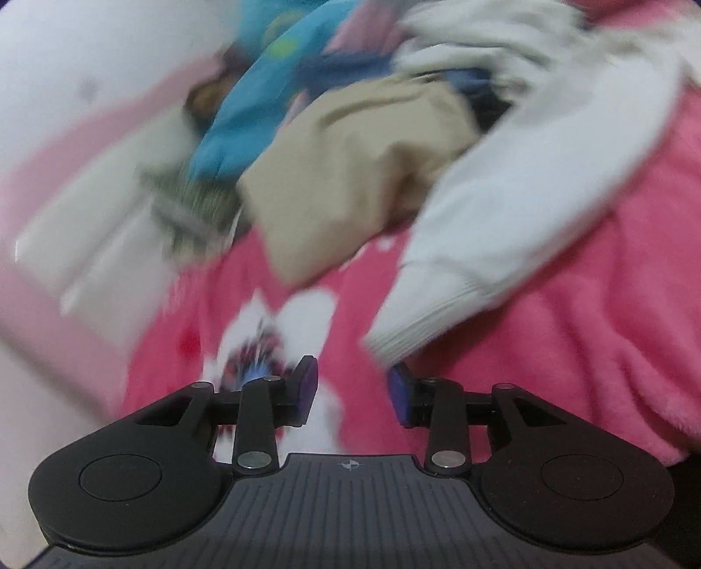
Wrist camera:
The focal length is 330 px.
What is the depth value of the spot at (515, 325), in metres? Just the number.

0.149

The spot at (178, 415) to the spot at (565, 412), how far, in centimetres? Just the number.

10.8

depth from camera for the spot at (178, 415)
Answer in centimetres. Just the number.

7.8

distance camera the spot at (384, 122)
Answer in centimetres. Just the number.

30.3

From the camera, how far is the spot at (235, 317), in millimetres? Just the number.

381

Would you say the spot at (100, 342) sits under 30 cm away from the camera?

No

